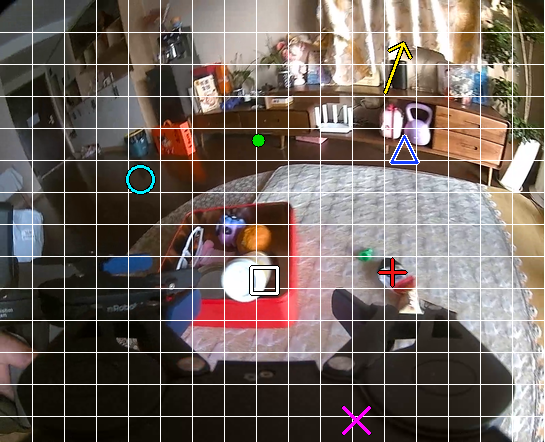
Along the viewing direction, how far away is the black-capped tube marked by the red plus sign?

Looks like 0.313 metres.

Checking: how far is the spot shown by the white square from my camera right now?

Roughly 0.250 metres.

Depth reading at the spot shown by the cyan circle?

Maybe 2.081 metres.

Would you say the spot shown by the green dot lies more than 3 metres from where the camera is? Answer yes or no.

no

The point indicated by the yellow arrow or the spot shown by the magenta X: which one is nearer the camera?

That's the spot shown by the magenta X.

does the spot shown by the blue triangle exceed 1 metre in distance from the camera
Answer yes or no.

yes

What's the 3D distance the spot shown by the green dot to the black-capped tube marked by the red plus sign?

Looks like 2.026 metres.

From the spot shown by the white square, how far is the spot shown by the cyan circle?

It's about 2.231 metres.

